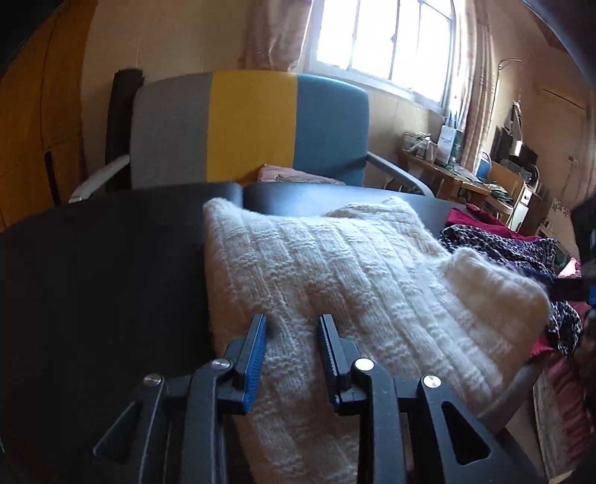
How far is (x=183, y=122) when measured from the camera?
812 mm

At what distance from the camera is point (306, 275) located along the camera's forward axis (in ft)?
0.459

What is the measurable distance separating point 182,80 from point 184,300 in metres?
1.062

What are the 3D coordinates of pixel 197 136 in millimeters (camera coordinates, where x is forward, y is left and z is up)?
(856, 422, 530)

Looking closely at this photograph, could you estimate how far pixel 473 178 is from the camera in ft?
3.804

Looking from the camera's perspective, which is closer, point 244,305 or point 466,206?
point 244,305

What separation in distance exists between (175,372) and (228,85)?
3.517ft

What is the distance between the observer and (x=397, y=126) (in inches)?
50.13

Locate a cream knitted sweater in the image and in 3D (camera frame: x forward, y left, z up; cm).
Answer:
[335,276], at (14.1, -2.6, -1.2)

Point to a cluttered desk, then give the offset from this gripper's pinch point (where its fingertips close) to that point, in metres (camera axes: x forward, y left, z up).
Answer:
[458, 175], offset (0.966, -1.033, 0.538)

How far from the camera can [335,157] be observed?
40.51 inches

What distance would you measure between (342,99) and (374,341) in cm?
114.4

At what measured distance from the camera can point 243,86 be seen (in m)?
0.796

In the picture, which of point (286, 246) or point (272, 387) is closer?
point (272, 387)

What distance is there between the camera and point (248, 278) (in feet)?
0.458

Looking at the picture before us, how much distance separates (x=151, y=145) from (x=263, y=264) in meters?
1.067

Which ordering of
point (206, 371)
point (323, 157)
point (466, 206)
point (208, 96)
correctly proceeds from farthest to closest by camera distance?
point (323, 157), point (208, 96), point (466, 206), point (206, 371)

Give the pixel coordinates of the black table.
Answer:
(93, 261)

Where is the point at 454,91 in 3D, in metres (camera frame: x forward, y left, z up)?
(1.082, -1.237, 1.267)

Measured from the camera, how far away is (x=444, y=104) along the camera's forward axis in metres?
1.208
